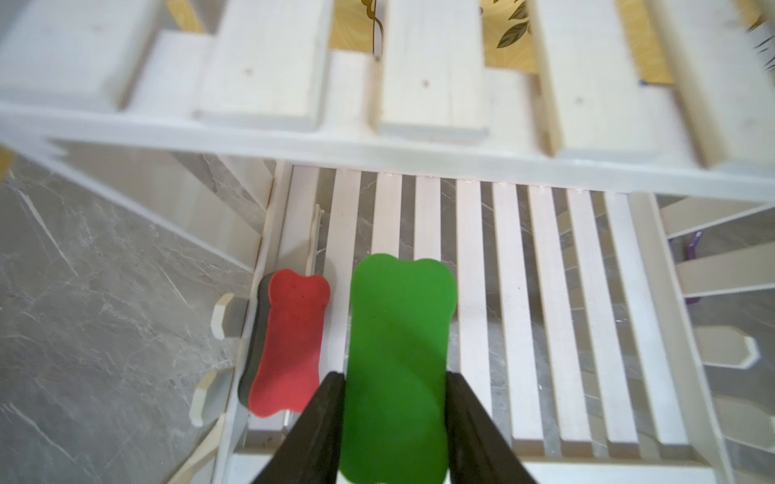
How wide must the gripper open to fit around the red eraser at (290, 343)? ~3.0 cm
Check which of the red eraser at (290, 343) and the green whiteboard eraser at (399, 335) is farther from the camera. the red eraser
